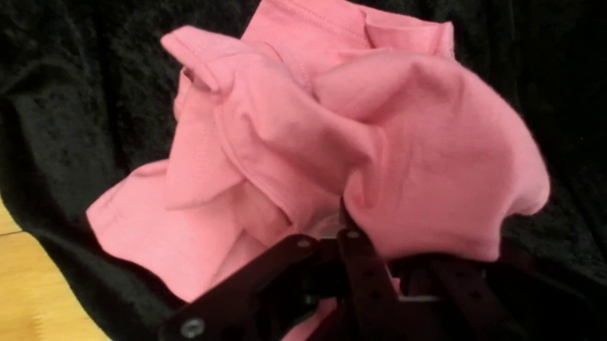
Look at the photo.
Distance of the pink cloth seen at (284, 123) from the lens?
0.122 m
What is the direct line distance between pixel (119, 275) and pixel (76, 87)?
0.108 m
please estimate depth for pixel (86, 149)
0.194 m
Kindly provide the distance between pixel (126, 182) and the pink cloth seen at (284, 123).
0.102 m
